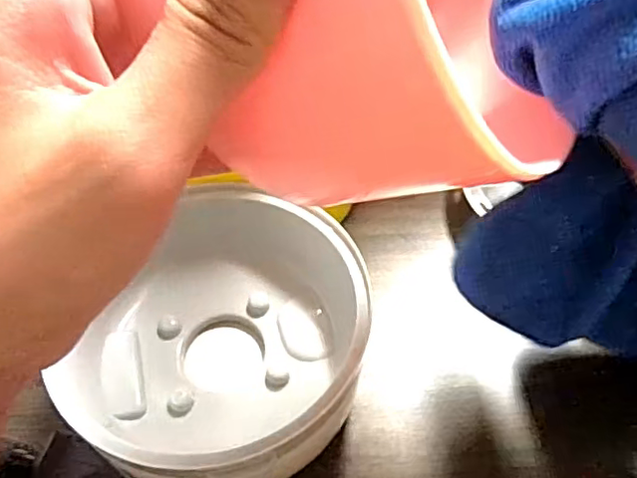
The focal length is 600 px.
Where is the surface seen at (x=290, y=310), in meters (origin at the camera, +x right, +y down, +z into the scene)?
(-0.017, 0.043, 0.357)

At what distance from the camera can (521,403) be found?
360 mm

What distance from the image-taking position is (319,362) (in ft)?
1.09

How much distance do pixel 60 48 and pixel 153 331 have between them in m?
0.26

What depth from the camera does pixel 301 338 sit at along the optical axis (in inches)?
13.57

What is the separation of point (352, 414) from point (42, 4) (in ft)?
0.94

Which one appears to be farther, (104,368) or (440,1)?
(104,368)

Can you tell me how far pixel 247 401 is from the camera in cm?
32.8

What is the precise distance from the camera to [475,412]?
0.35 m

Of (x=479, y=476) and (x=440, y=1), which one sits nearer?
(x=440, y=1)

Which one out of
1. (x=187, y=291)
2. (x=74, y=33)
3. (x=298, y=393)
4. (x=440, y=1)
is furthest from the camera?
(x=187, y=291)

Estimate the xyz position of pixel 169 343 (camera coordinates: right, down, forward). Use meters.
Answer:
(-0.088, 0.062, 0.353)

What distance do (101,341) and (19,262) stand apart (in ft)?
0.81

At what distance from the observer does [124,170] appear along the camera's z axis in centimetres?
10.8

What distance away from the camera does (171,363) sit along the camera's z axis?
13.67 inches

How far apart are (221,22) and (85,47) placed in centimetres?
3.2

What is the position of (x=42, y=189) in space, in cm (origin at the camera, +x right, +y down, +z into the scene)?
(-5.0, -0.9, 10.6)

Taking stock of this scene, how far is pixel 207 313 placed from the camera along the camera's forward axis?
362 mm

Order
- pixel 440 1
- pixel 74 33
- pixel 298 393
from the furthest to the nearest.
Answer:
pixel 298 393 > pixel 440 1 > pixel 74 33

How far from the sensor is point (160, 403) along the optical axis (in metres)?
0.33

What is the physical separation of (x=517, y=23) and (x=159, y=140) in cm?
12.7

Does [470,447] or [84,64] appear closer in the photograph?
[84,64]

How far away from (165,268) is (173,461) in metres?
0.13
